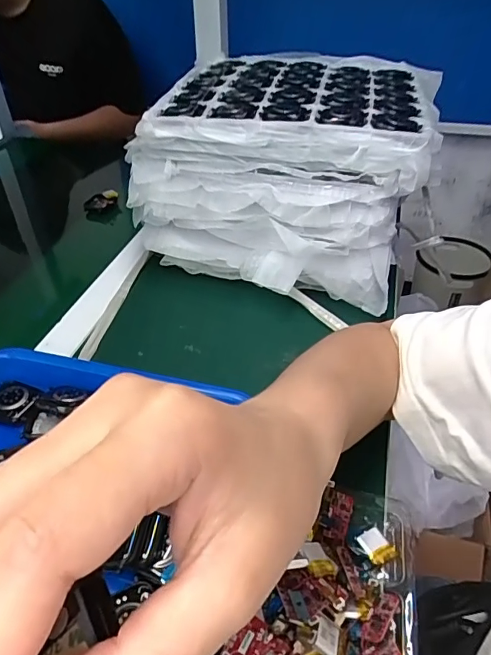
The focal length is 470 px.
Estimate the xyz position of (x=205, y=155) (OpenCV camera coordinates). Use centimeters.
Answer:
(-4.0, -17.0, 46.5)

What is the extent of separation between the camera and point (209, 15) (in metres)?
0.67

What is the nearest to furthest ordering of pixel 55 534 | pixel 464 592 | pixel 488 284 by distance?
pixel 55 534
pixel 464 592
pixel 488 284

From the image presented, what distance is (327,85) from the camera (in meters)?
0.50

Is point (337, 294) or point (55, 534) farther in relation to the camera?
point (337, 294)

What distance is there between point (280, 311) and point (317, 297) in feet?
0.13

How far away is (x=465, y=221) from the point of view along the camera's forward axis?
1.19 m

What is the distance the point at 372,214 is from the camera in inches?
17.57

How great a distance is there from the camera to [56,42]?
108.1 cm

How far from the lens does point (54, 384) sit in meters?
0.39

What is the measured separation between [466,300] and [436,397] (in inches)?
39.57

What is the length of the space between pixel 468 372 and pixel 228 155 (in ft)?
1.00

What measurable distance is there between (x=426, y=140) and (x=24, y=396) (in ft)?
1.32

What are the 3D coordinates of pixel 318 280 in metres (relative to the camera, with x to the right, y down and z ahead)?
(0.074, -0.048, 0.482)

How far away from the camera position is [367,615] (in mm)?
274

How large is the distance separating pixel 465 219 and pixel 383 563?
108.1 cm

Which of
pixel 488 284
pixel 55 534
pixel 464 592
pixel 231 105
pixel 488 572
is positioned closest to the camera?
pixel 55 534

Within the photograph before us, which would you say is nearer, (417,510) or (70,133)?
(417,510)

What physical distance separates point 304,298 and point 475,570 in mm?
556

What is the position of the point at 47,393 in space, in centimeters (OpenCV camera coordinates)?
(-16.0, 5.3, 38.0)

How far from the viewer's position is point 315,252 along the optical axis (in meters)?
0.47

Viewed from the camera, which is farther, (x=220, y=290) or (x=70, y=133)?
(x=70, y=133)

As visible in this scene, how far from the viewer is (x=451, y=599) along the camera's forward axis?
15.23 inches
